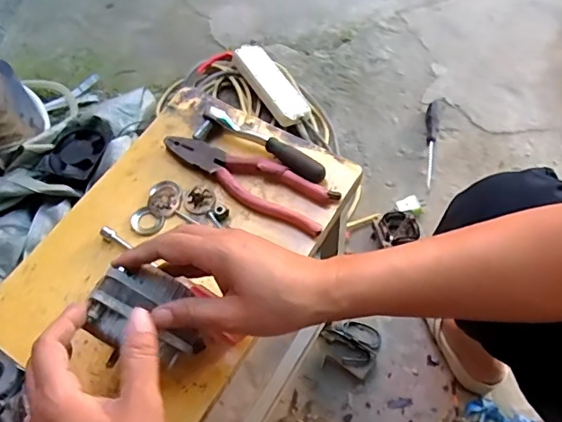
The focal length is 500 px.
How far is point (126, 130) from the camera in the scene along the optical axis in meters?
1.03

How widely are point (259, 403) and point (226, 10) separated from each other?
100.1cm

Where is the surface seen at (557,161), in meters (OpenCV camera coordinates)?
(0.576, -0.103, 1.055)

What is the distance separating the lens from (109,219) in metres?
0.51

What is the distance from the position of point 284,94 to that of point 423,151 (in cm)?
32.2

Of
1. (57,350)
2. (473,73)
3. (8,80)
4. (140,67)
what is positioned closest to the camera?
(57,350)

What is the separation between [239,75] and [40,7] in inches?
24.26

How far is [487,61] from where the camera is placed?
3.783 ft

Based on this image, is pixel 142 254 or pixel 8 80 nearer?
pixel 142 254

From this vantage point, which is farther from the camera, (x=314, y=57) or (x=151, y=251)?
(x=314, y=57)

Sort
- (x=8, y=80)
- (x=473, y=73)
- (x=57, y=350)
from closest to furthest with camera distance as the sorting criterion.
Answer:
(x=57, y=350) → (x=8, y=80) → (x=473, y=73)

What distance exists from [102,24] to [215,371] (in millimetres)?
1175

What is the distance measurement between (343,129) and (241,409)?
612 millimetres

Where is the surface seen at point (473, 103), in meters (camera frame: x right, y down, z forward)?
(0.421, -0.236, 1.105)

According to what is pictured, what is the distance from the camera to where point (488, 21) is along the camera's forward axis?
122.3 centimetres

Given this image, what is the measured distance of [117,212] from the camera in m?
0.51

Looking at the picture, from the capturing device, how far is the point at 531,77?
3.667 ft

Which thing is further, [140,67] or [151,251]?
[140,67]

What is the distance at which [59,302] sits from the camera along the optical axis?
46.0 cm

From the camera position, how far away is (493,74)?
1.14m

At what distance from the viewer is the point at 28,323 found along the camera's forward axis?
45.0 centimetres

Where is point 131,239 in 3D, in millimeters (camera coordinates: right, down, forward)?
(-146, 28, 488)

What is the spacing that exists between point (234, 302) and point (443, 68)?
98.7 centimetres
